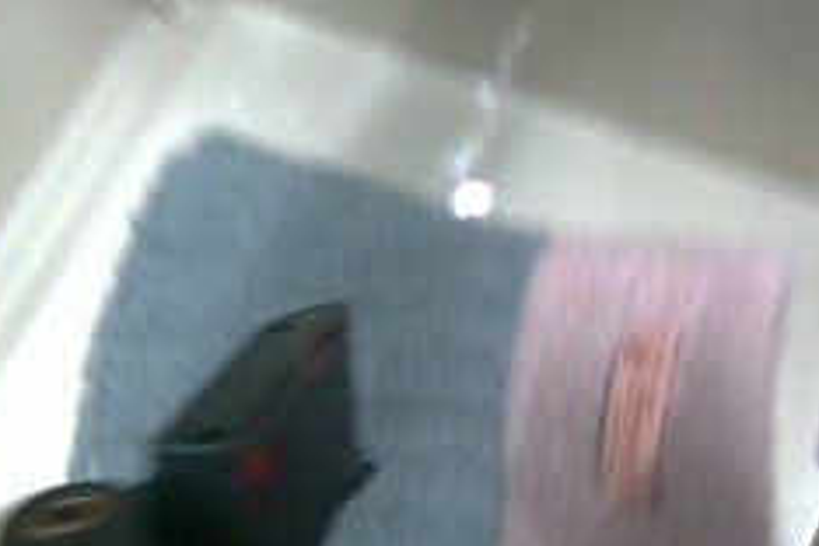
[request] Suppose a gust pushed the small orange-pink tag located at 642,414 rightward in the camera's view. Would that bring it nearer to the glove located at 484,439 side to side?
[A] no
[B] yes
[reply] A
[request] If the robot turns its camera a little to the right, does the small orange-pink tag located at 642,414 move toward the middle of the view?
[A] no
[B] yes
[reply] B
